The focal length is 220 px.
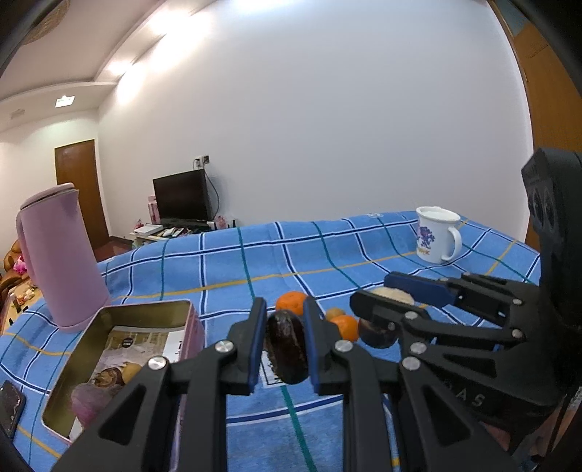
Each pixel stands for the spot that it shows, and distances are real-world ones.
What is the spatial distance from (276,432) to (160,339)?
0.605 ft

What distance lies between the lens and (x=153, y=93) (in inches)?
68.51

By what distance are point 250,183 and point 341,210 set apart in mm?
713

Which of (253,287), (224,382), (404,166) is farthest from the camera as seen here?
(404,166)

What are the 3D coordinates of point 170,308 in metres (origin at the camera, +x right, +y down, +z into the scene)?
(-0.141, 0.074, 0.241)

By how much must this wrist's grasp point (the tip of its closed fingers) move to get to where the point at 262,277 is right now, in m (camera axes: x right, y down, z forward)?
(-0.037, 0.014, 0.241)

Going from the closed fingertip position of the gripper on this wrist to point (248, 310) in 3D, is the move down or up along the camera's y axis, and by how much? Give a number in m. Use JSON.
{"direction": "down", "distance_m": 0.051}

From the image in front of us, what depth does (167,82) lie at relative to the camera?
5.279 feet

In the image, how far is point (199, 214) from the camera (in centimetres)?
179.1

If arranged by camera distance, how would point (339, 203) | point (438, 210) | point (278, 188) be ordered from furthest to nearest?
point (278, 188) > point (339, 203) > point (438, 210)

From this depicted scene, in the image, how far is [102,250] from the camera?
2.96 metres

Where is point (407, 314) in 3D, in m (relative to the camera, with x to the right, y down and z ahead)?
(0.063, 0.034, 0.098)

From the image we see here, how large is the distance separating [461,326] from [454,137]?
1.41 meters

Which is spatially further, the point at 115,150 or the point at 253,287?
the point at 115,150

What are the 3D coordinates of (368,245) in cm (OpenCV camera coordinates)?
(17.2, -0.5, 43.7)

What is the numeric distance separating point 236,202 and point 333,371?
177.0cm

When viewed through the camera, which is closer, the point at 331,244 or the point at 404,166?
the point at 331,244

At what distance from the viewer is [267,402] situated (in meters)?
0.16

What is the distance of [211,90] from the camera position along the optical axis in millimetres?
1463

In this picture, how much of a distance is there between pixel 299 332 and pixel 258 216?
163.1 centimetres

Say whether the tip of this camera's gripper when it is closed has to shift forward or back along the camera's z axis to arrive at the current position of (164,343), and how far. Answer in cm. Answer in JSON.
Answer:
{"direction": "forward", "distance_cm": 9.8}

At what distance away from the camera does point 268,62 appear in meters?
1.20

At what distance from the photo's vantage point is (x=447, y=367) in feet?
0.18

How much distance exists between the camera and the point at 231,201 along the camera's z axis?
5.769ft

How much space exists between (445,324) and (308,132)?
146.3 centimetres

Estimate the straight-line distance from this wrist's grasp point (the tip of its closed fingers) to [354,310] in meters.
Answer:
0.05

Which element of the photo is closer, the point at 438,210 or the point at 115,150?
the point at 438,210
